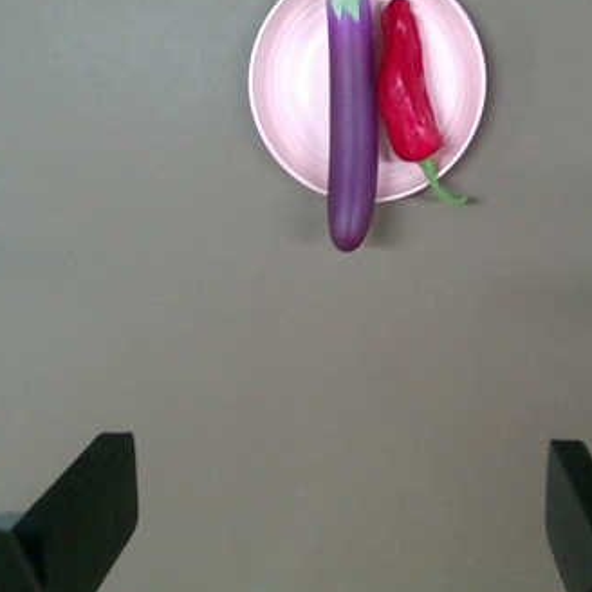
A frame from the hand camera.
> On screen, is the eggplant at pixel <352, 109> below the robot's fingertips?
No.
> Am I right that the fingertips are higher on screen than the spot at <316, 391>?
No.
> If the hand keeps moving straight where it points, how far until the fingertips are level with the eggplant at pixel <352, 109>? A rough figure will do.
40 centimeters from the fingertips.
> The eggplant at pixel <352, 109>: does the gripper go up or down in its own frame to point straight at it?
Move the gripper up.
